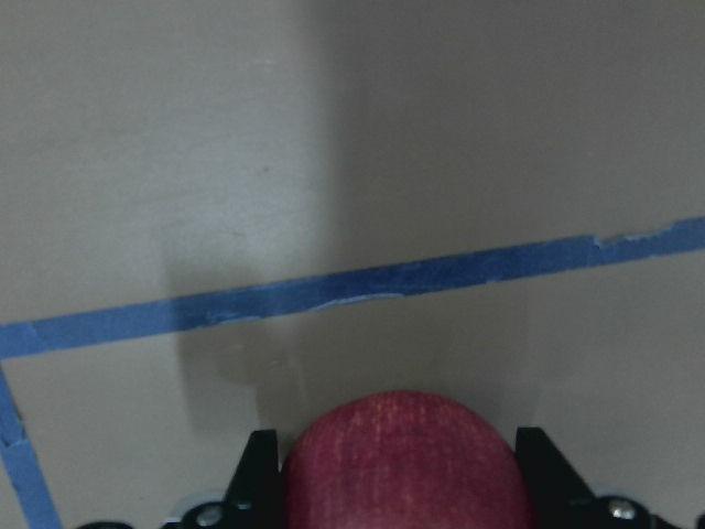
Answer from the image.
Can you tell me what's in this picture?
A round, dark red object that looks like an apple sits between two black gripper fingers, above a pale surface marked with blue tape.
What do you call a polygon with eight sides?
An octagon
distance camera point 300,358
150 millimeters
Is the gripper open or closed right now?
It is partly open, with its fingers on either side of the round red object.
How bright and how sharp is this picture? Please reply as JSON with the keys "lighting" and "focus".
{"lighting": "dim", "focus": "slightly soft"}
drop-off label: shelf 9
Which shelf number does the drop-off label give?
The label gives shelf 9.
